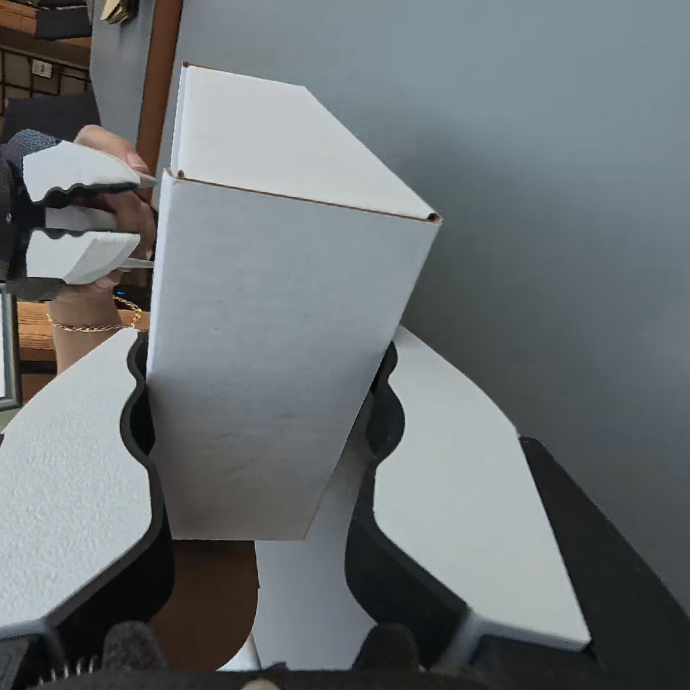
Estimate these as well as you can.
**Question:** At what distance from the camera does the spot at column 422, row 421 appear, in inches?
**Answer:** 3.8 in

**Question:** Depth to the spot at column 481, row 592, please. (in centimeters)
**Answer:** 6.8 cm

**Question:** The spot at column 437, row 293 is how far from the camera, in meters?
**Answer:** 0.200 m

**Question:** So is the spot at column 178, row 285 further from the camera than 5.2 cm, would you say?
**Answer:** Yep

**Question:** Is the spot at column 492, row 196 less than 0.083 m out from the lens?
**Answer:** Nope

